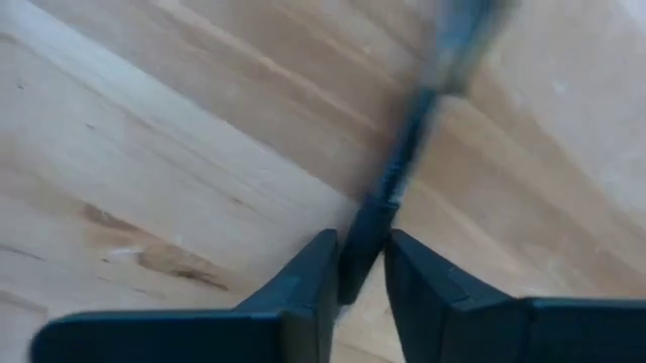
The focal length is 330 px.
depth from camera for pixel [209, 25]
3.1 inches
how far away is pixel [113, 215] from the camera in this shot
3.6 inches
Tell me the distance between the camera and pixel [450, 146].
3.7 inches
quick check: pixel [533, 207] or pixel [197, 123] closer to cam?
pixel [197, 123]
How far away from the viewer does pixel [405, 171] sit?
3.6 inches
